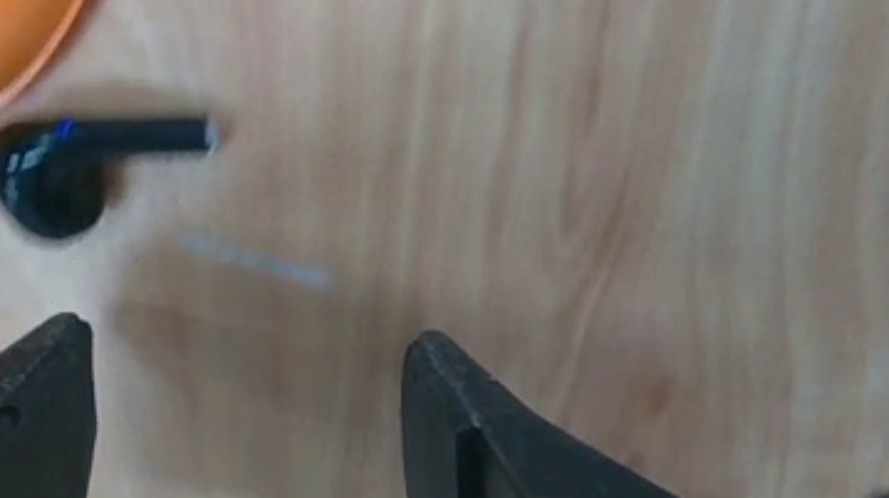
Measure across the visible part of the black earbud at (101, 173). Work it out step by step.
Actual size ≈ 1.4 cm
Edges: (101, 122), (101, 216)
Size in pixels = 216 - 122 = 94 px
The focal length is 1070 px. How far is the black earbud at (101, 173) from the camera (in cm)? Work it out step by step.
Depth = focal length × actual size / size in pixels = 1070 × 1.4 / 94 = 15.9 cm
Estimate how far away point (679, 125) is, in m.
0.136
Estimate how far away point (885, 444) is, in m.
0.142
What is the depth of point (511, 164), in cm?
14.2
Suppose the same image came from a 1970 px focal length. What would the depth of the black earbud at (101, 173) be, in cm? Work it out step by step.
Depth = focal length × actual size / size in pixels = 1970 × 1.4 / 94 = 29.3 cm
